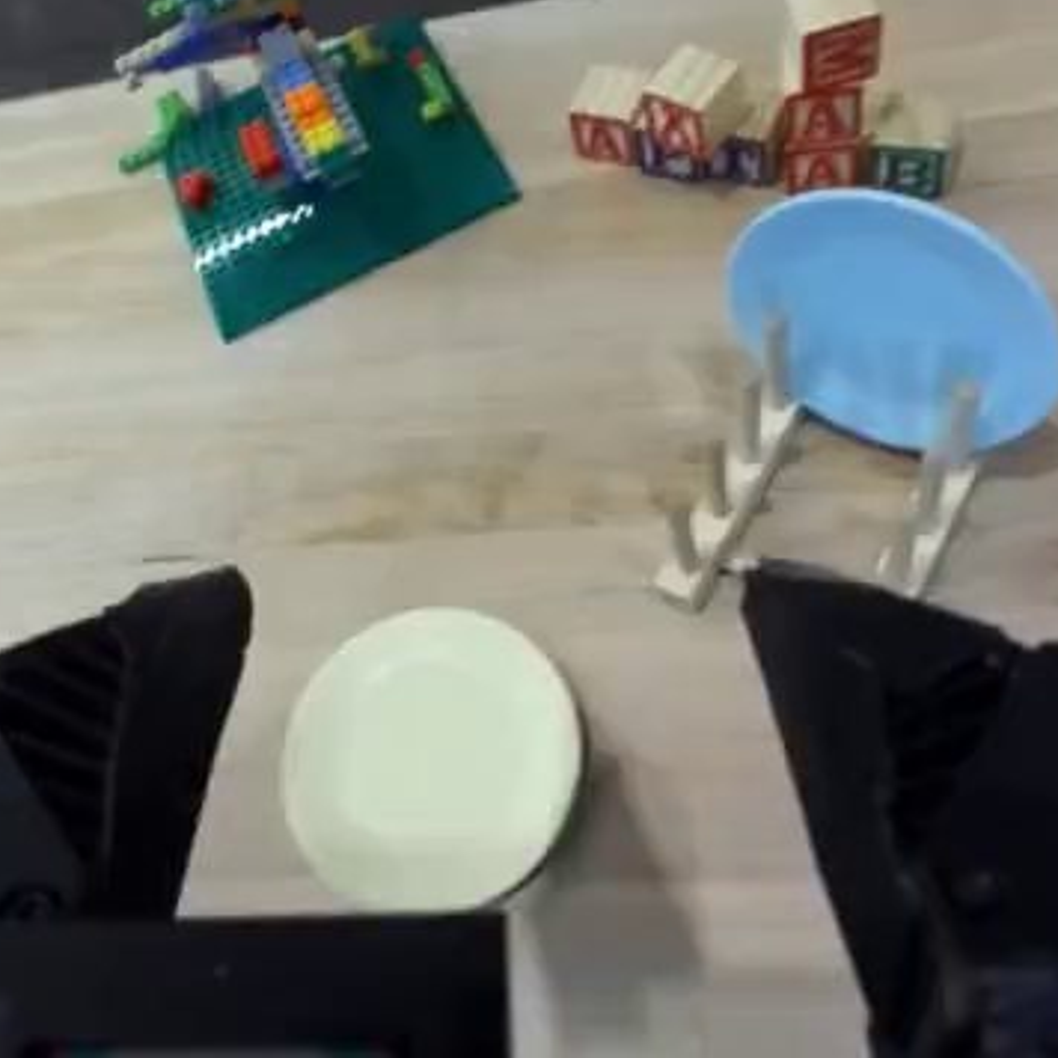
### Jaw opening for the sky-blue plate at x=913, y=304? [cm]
11cm

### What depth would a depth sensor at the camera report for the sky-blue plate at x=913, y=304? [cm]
35cm

